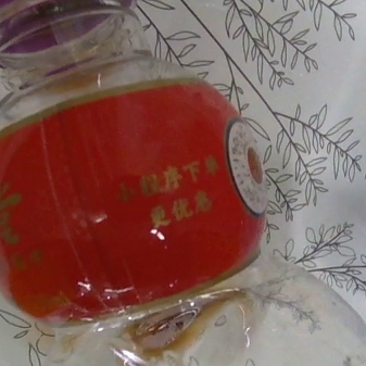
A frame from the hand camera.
The scene depth at the spot at (37,34) is 7.1 cm.
In camera coordinates, the red-labelled bottle at (114,201) has a depth of 6.1 cm.
The spot at (214,6) is at a depth of 10.8 cm.
